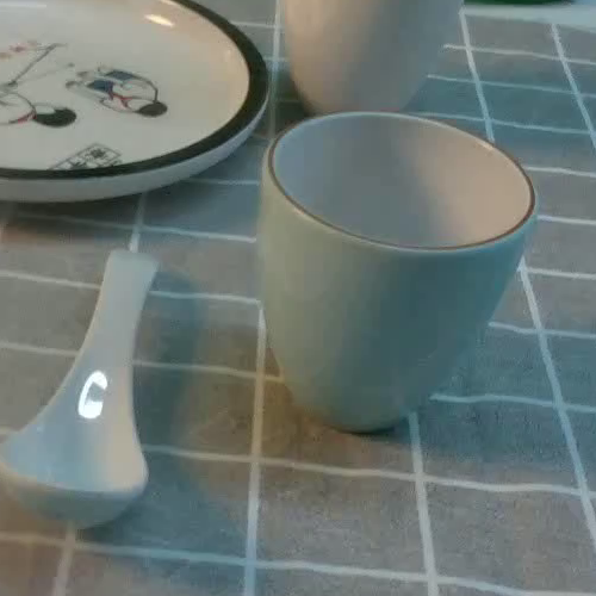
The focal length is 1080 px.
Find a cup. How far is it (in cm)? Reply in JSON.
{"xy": [393, 259], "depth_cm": 27.3}
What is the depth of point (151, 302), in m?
0.373
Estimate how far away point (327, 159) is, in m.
0.322
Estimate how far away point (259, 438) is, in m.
0.328
